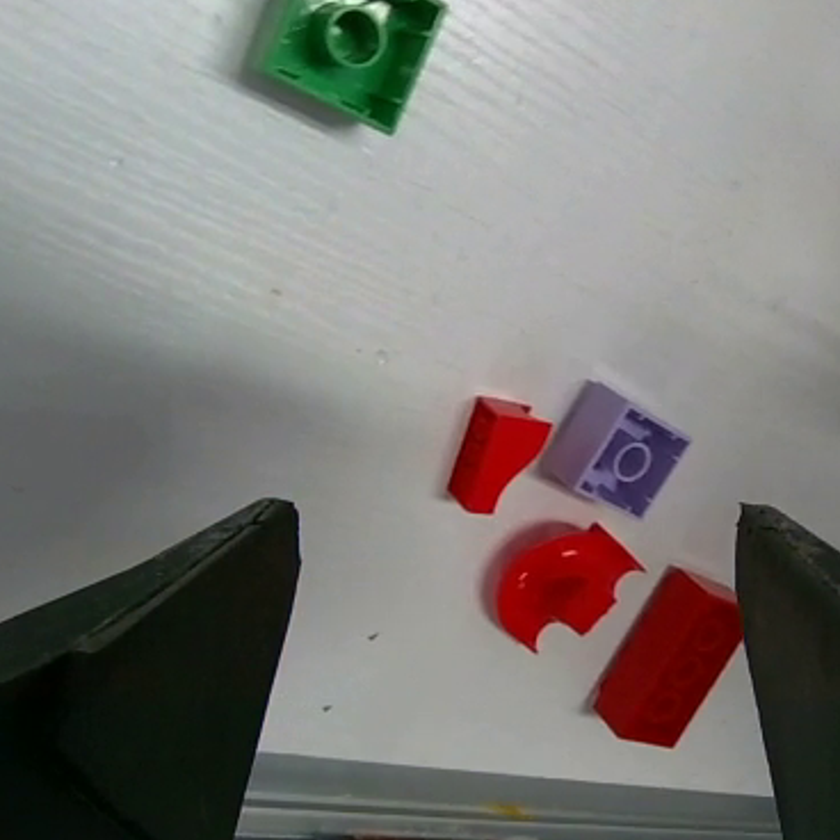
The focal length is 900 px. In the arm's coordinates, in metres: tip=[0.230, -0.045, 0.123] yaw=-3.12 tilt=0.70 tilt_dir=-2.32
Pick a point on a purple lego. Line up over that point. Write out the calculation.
Purple lego: at (615, 453)
Going straight down, the gripper lands at: (312, 341)
Gap right in the picture ≈ 0.084 m
Gap up in the picture ≈ -0.044 m
Picture right, in the arm's axes = (cos(yaw), sin(yaw)) = (cos(-3.12), sin(-3.12)) = (-1.000, -0.022)
Picture up, in the arm's axes = (-sin(yaw), cos(yaw)) = (0.022, -1.000)
Move = gap right × picture right + gap up × picture up = 0.084 × (-1.000, -0.022) + (-0.044) × (0.022, -1.000) = (-0.085, 0.042) m
Target = tip + move = (0.230, -0.045) + (-0.085, 0.042) = (0.145, -0.003) m
Length of the move = √((-0.085)² + 0.042²) = 0.095 m
Lined up to begin with (within 0.02 m)? 0.095 ≥ 0.02, so no
